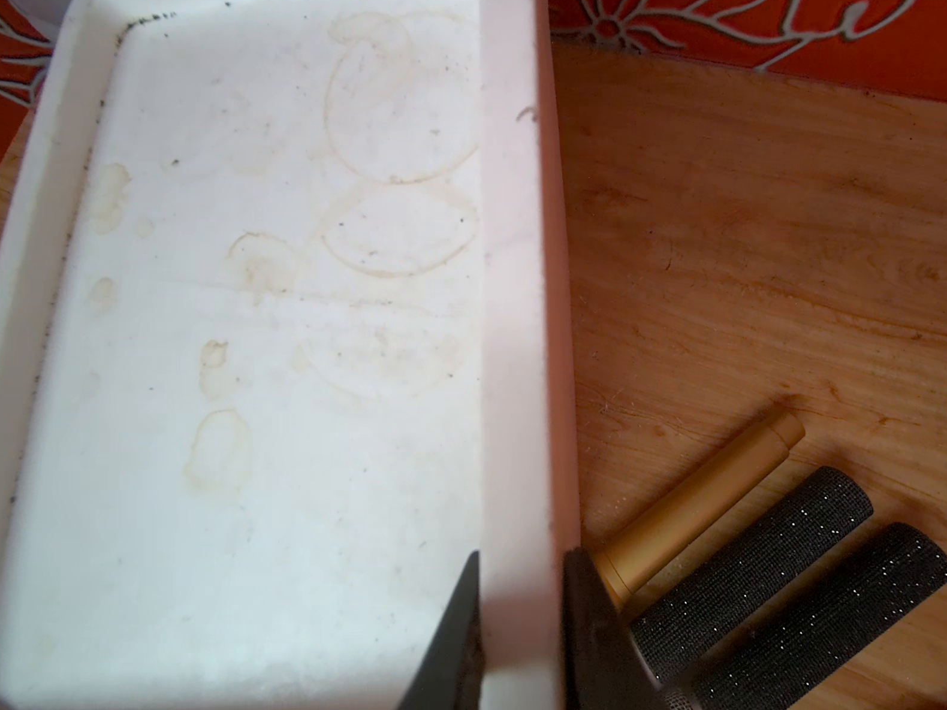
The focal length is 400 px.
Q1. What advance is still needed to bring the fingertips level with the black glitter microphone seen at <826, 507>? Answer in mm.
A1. about 148 millimeters

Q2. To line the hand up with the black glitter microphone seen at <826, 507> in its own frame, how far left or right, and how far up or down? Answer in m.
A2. 0.209 meters right, then 0.136 meters down

